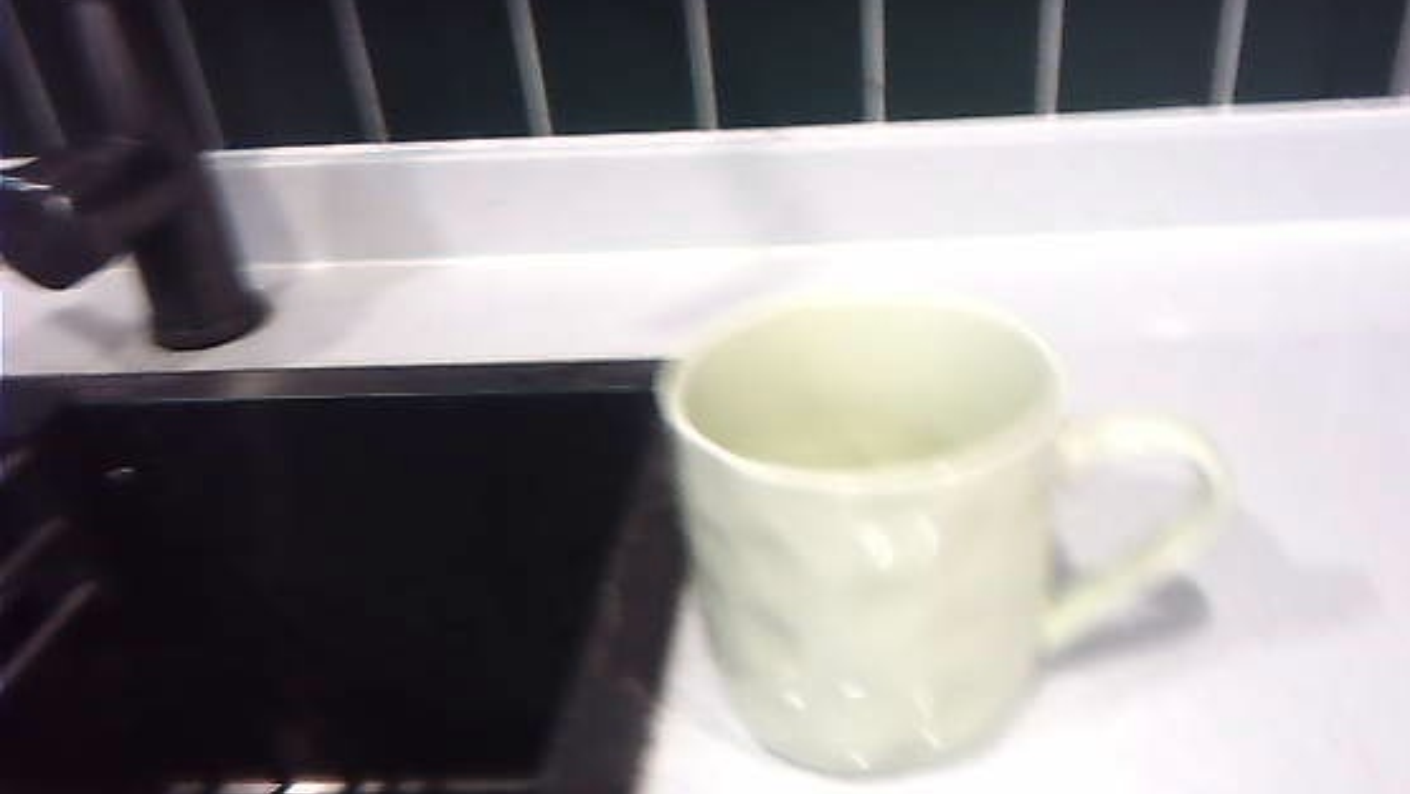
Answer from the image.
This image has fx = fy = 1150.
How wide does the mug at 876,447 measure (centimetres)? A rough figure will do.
About 12 cm across.

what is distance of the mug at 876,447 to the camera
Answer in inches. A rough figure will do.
Around 12 in.

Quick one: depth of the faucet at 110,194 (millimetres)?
Its depth is about 438 mm.

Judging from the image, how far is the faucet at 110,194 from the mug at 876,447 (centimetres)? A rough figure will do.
Roughly 33 cm.

